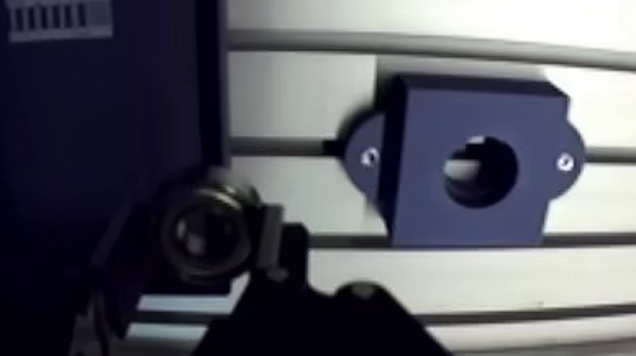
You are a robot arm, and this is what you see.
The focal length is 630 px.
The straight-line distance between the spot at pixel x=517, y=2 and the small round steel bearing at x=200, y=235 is 6.9 in.
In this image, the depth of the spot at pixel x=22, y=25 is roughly 9.8 in.
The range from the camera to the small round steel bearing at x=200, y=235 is 7.1 in.
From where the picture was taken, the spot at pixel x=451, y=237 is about 11.2 in away.
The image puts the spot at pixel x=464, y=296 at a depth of 13.0 in.
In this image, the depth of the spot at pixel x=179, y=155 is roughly 11.0 in.
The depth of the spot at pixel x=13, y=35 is 9.9 in.
